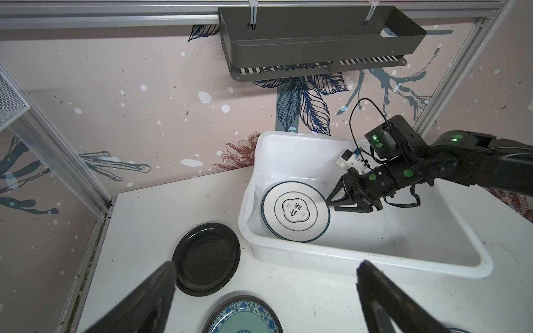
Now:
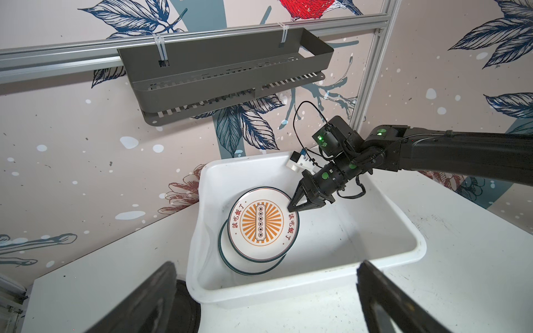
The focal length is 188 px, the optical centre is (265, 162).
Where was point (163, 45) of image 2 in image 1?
[256, 8]
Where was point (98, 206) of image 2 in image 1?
[170, 148]
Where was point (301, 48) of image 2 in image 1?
[384, 30]
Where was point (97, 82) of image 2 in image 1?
[193, 38]
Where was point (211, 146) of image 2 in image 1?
[269, 117]
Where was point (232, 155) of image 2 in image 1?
[286, 130]
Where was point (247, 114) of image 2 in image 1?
[309, 92]
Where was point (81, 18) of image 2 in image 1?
out of view
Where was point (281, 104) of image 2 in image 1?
[345, 89]
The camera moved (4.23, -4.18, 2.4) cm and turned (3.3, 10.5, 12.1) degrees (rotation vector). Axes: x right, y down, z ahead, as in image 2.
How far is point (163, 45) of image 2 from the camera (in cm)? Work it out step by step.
Same point in image 1: (256, 8)
Lens distortion: small, but non-square pixels can throw off triangulation
Estimated depth ≈ 33.0 cm
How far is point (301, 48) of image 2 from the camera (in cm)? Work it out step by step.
Same point in image 1: (384, 30)
Lens distortion: small, but non-square pixels can throw off triangulation
Estimated depth ≈ 50.1 cm
